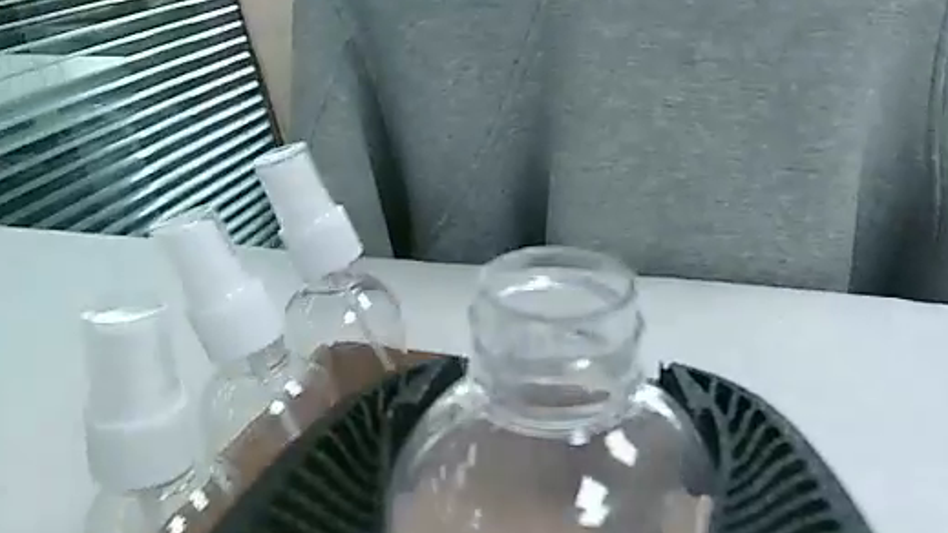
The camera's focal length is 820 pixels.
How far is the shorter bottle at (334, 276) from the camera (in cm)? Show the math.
Actual size ≈ 6.4 cm
Edges: (311, 157), (348, 345)
Size in the image = √((348 - 311)² + (345 - 157)²) = 192 px
Depth = focal length × actual size / size in the image = 820 × 6.4 / 192 = 27.3 cm
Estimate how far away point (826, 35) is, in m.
0.432
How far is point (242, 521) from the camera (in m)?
0.087
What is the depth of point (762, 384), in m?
0.405
